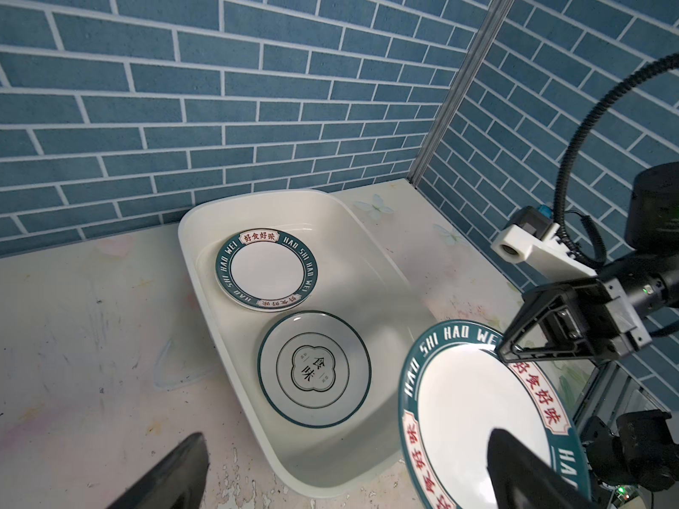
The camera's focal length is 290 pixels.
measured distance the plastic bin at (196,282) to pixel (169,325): 0.103 m.
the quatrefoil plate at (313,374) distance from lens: 0.439 m.
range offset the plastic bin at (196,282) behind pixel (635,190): 0.150 m.
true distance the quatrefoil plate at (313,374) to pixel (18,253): 0.511 m.
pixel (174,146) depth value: 0.507 m.
